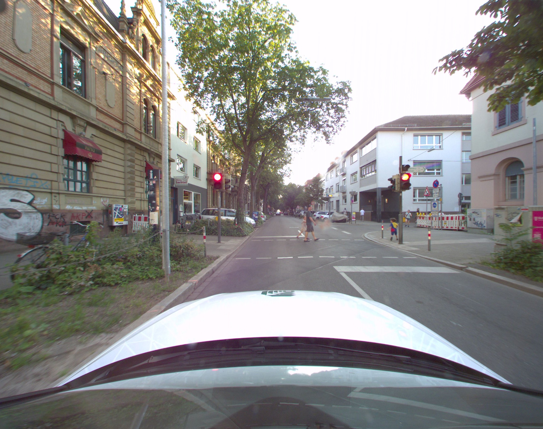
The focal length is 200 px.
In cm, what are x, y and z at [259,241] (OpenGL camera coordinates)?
(-80, -141, -1034)

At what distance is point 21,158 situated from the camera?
6.53 metres

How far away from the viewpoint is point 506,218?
5690mm

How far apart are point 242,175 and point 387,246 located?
912 cm

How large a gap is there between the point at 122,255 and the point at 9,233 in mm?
4630

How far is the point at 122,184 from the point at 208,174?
13.8m

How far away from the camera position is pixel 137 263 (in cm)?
476

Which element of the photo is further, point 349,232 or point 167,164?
point 349,232

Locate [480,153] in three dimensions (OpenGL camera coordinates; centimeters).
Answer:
(1186, 341, -1175)

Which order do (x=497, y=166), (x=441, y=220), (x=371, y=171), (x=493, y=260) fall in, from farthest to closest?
(x=371, y=171)
(x=441, y=220)
(x=497, y=166)
(x=493, y=260)

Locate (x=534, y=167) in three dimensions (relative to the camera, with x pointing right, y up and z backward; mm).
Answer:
(11697, 2051, -9167)

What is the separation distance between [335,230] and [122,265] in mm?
13092

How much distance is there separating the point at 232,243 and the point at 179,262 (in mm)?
3888

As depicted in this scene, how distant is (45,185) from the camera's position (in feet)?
23.5

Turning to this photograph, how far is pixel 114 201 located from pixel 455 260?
558 inches

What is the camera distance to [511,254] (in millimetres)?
4864

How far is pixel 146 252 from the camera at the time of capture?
535 cm

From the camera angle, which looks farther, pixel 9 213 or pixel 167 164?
pixel 9 213

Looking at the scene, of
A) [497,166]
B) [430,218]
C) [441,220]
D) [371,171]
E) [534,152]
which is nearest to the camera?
[534,152]

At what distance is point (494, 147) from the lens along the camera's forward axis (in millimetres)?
11014

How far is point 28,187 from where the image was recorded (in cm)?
668

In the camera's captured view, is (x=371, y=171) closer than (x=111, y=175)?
No

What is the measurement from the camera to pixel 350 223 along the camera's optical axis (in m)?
22.1
